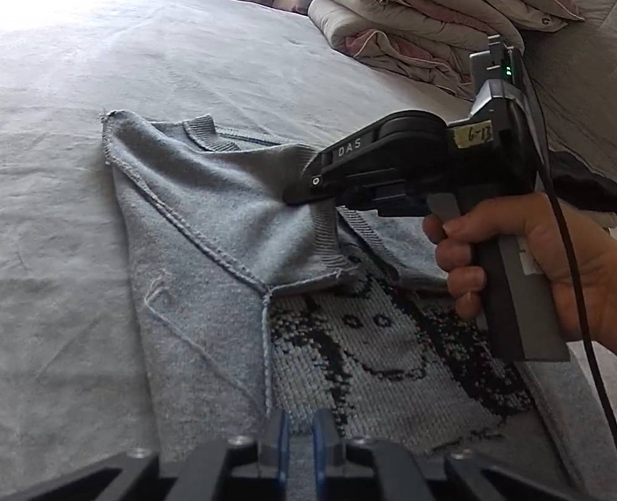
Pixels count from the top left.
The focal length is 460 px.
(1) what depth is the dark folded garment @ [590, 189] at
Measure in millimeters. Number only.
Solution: 534
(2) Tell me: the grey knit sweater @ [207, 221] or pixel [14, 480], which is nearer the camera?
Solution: pixel [14, 480]
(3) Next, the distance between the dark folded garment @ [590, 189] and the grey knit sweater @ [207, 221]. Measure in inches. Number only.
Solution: 20.2
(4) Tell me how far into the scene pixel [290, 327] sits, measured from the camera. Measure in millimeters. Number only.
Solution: 240
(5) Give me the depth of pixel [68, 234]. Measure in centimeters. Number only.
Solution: 23.8
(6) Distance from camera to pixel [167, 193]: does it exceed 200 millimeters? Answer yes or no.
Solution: Yes.
